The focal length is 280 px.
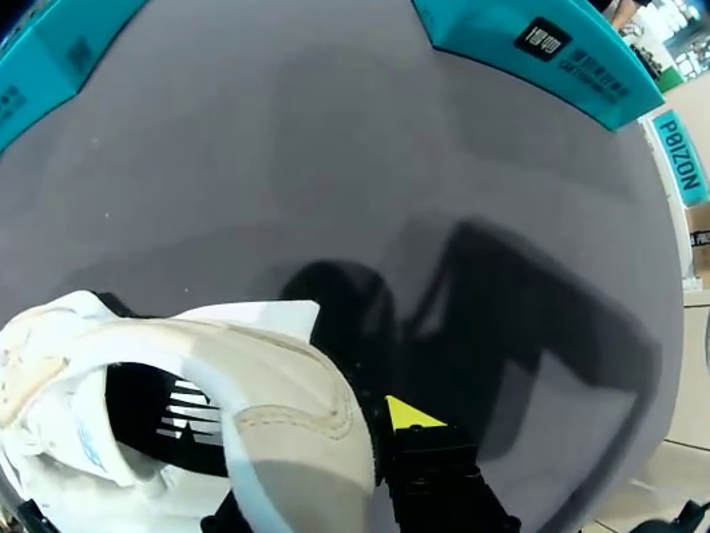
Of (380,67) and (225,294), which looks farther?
(380,67)

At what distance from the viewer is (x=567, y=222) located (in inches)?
8.51

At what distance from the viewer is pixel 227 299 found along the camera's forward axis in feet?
0.51

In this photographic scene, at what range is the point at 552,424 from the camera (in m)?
0.18

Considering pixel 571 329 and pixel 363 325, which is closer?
pixel 363 325

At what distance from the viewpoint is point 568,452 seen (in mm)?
180

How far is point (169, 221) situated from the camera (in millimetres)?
157

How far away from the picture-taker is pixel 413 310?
175 millimetres

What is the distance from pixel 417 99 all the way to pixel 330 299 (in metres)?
0.18

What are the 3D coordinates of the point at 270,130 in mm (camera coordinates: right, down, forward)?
(-60, -98, 178)

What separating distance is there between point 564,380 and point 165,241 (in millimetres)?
341

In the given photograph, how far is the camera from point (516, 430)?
0.17 m

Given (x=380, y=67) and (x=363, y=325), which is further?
(x=380, y=67)

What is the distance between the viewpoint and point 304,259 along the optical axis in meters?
0.17

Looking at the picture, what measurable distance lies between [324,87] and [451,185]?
126 mm

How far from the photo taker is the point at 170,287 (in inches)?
5.93

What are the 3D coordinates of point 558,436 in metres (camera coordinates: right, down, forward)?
(0.197, 0.158, 0.180)

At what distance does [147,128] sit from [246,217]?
131mm

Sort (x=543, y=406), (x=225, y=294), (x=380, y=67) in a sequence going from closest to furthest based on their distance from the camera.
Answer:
(x=225, y=294), (x=543, y=406), (x=380, y=67)

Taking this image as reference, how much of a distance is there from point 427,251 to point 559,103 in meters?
0.32

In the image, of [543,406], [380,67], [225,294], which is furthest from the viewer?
[380,67]

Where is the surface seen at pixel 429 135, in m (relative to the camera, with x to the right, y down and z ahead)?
(0.058, -0.104, 0.199)

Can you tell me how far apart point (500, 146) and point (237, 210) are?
0.728ft
